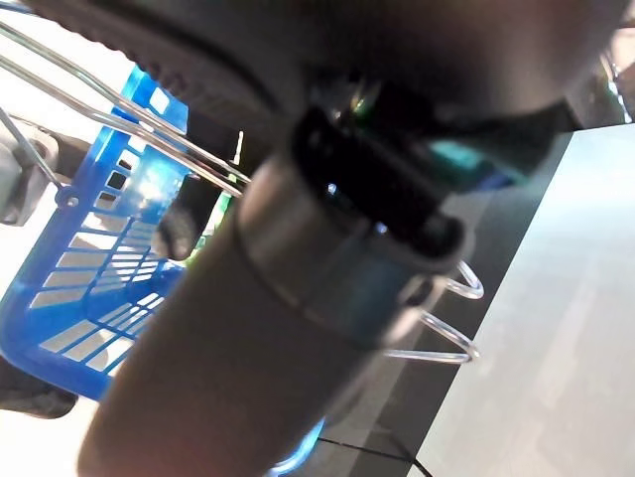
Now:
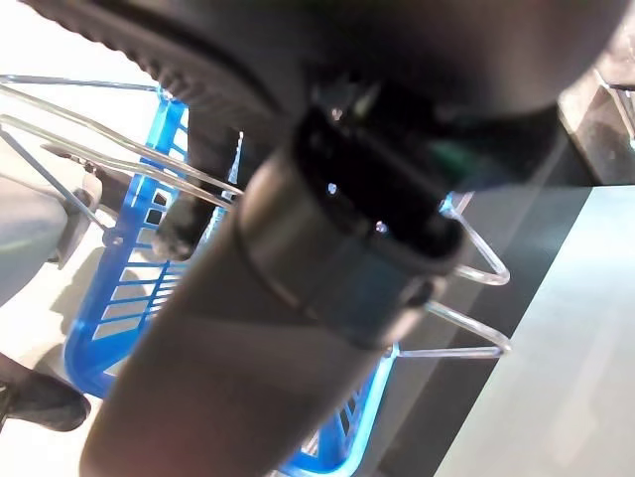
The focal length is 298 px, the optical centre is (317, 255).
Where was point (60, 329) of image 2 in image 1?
hidden
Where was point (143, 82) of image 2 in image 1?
hidden
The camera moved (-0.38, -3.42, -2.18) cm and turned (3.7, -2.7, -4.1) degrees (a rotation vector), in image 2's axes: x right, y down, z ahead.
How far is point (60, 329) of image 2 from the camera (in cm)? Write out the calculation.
Same point in image 1: hidden, so can't triangulate
Depth by eye ≈ 40.2 cm
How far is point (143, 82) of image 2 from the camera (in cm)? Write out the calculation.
Same point in image 1: hidden, so can't triangulate
Depth by eye ≈ 42.3 cm
